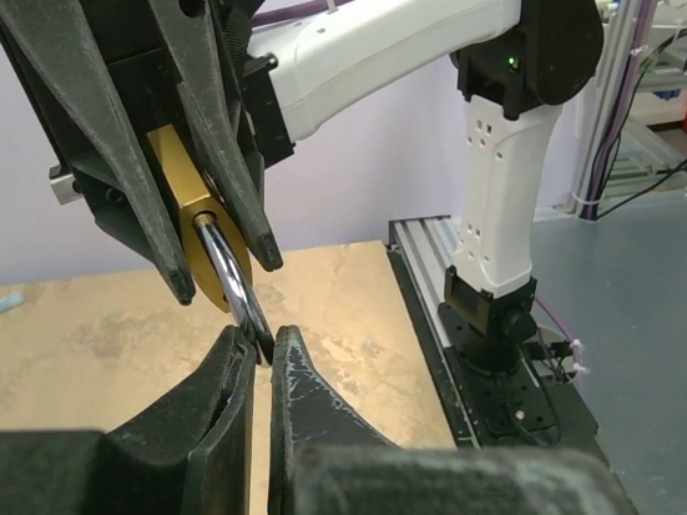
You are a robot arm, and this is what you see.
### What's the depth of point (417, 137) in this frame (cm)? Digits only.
79.1

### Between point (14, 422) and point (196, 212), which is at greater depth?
point (14, 422)

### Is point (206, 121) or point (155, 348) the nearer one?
point (206, 121)

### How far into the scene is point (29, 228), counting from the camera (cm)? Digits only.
77.2

